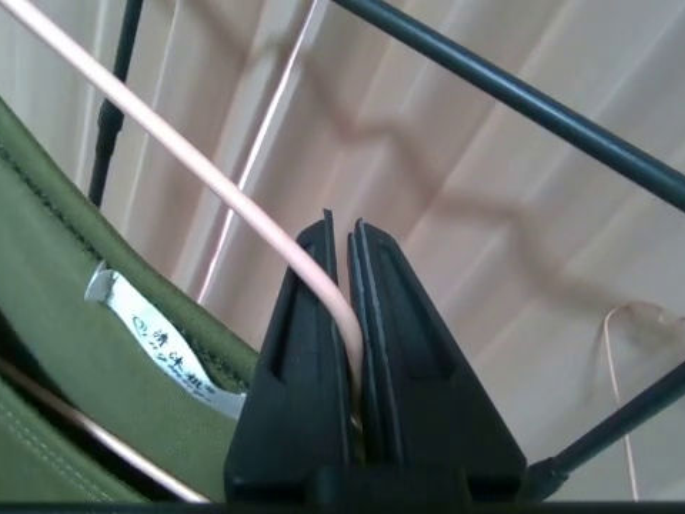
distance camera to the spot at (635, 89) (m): 0.515
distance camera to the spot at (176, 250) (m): 0.909
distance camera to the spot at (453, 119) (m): 0.589
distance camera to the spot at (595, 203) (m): 0.575
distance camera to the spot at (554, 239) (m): 0.610
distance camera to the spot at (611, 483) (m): 0.756
